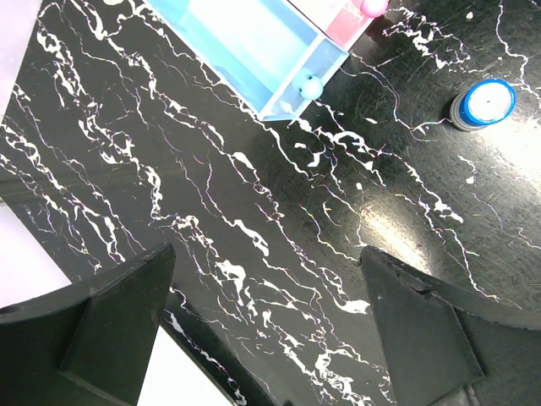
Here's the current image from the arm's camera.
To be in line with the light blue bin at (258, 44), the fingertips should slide 1.3 cm to the left.
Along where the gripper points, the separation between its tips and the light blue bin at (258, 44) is 23.7 cm.
